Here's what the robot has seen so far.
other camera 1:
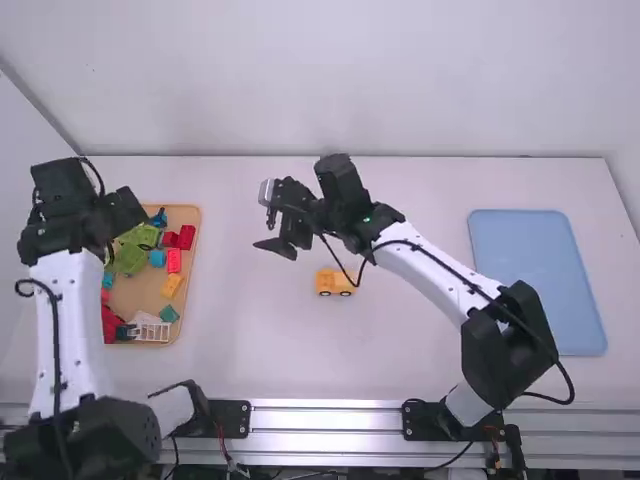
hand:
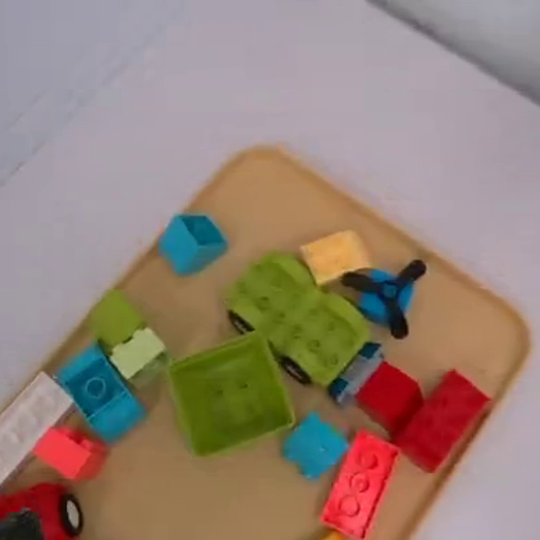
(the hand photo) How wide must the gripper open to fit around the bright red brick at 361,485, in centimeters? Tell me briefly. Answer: Close to 3.3 centimetres.
